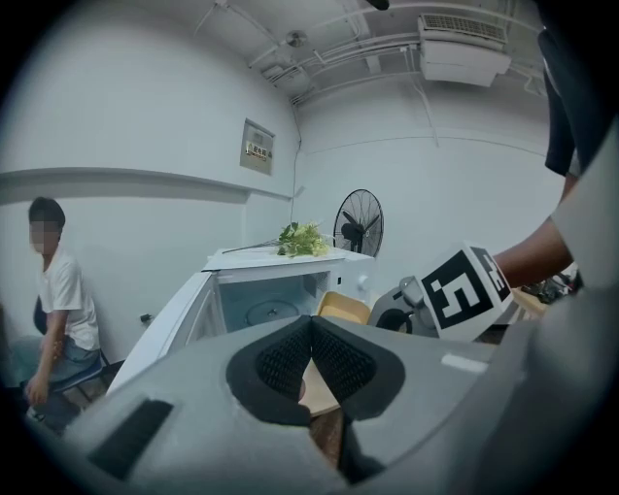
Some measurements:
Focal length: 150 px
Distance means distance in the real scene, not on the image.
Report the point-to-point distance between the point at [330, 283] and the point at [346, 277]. about 0.05 metres
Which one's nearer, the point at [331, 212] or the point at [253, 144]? the point at [253, 144]
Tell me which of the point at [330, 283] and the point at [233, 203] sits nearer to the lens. the point at [330, 283]
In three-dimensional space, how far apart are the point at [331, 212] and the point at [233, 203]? about 1.13 metres
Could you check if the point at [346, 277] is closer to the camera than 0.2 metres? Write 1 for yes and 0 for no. 0
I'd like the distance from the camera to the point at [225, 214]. about 1.32 metres
